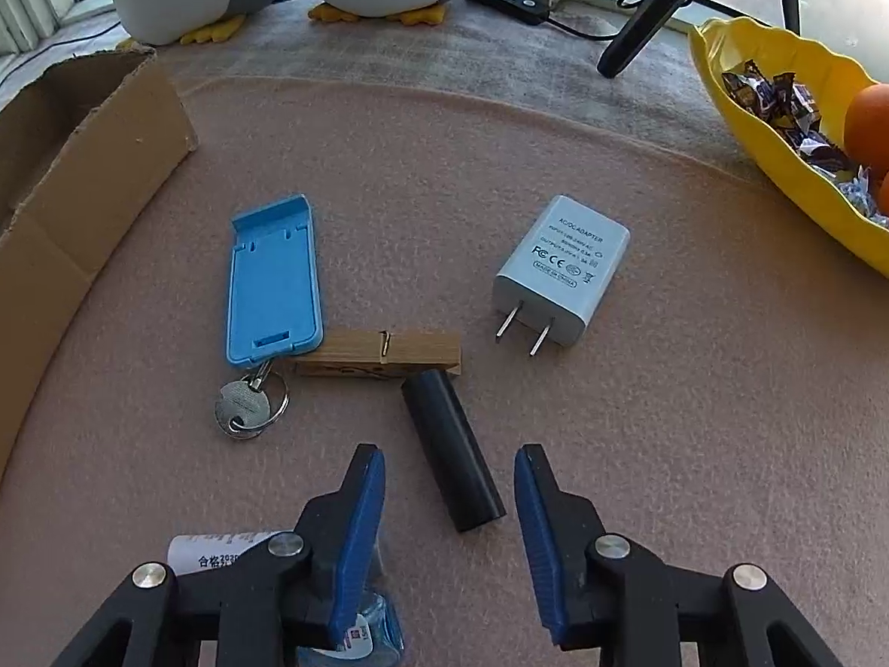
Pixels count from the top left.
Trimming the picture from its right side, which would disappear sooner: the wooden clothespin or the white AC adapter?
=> the white AC adapter
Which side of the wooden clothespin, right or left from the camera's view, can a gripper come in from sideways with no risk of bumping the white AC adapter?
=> left
